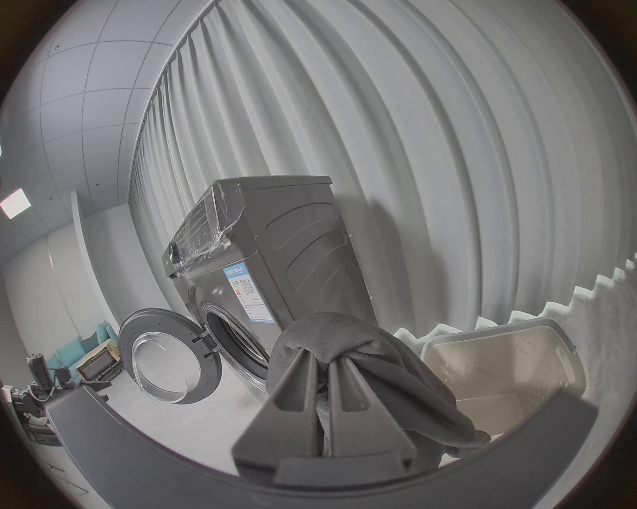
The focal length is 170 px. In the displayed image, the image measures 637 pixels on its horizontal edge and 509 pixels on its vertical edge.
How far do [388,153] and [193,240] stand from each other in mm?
662

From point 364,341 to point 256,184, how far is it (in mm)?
293

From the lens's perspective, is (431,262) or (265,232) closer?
(265,232)

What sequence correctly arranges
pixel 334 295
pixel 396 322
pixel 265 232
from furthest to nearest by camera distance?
pixel 396 322, pixel 334 295, pixel 265 232

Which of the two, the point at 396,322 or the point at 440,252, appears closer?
the point at 440,252

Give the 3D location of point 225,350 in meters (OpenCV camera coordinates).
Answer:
(-0.352, 0.363, 0.543)

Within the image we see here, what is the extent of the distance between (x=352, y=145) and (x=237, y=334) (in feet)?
2.88

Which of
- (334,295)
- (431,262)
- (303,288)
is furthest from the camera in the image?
(431,262)

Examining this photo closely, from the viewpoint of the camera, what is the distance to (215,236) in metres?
0.23

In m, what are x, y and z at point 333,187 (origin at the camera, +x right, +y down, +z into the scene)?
(0.058, -0.264, 0.658)

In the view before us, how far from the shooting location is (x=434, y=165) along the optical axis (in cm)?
50.5

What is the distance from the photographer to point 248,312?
0.946 ft

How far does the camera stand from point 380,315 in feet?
2.56

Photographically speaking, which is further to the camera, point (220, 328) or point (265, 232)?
point (220, 328)

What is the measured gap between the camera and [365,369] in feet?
0.24

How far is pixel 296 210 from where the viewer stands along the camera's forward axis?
36.1 cm

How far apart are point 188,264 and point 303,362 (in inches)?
15.75

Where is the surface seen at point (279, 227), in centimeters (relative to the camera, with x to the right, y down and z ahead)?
(-7.3, -4.8, 30.6)

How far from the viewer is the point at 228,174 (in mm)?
904

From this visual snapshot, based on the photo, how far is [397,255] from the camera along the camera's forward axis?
0.67m

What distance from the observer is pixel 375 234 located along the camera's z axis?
72.9cm

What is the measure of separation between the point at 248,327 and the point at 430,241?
0.73 metres

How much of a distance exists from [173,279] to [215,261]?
1.493 feet
